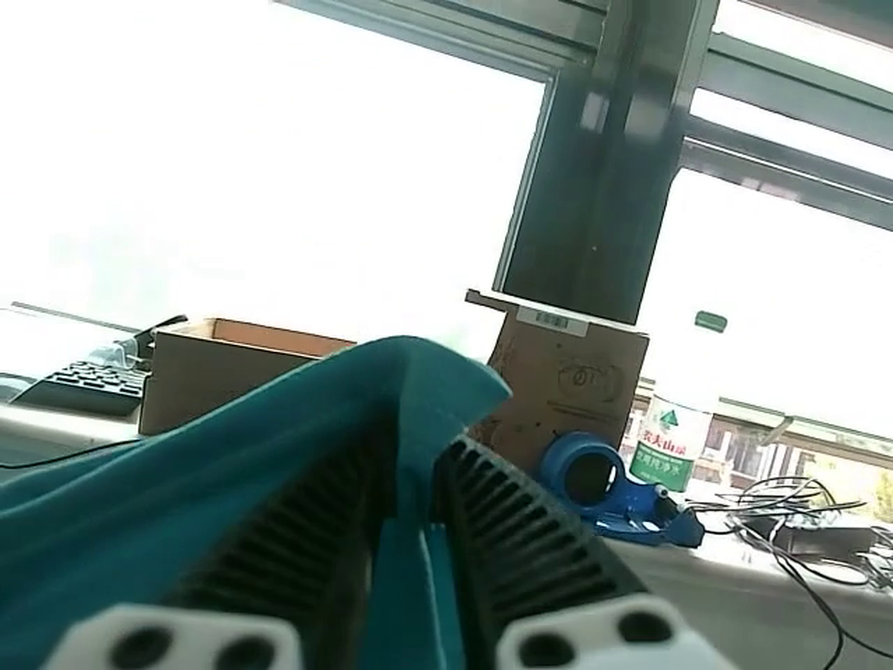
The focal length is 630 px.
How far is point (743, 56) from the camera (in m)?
0.843
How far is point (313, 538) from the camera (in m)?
0.097
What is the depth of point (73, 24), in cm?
85.9
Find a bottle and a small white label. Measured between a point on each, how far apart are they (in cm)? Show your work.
Bottle: at (674, 429), depth ≈ 70.7 cm
Small white label: at (535, 317), depth ≈ 65.8 cm
Difference across the image ≈ 20.3 cm
Depth difference = 70.7 - 65.8 = 4.9 cm
Distance = √(difference across the image² + depth difference²) = √(20.3² + 4.9²) = 20.9 cm
